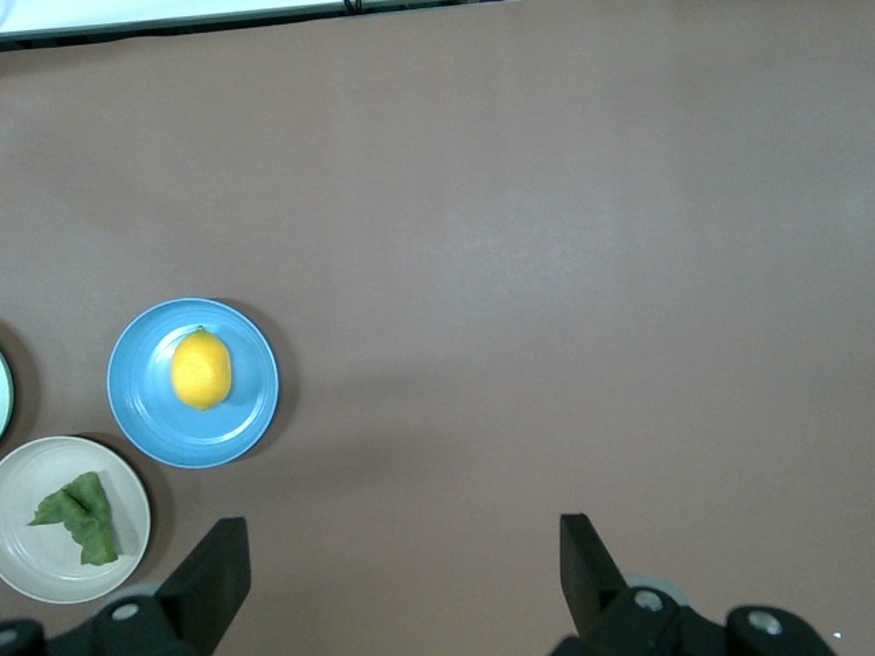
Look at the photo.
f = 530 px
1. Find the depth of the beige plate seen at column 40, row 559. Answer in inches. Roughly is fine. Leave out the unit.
25
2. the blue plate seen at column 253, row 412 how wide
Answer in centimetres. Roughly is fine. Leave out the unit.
20
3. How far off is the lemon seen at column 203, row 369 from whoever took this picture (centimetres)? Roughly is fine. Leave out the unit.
57
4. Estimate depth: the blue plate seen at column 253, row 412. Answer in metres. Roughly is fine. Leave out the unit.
0.62
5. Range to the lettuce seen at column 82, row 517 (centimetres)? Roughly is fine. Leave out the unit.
61
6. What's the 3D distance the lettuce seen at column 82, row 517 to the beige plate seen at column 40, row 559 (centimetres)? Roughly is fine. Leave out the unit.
8
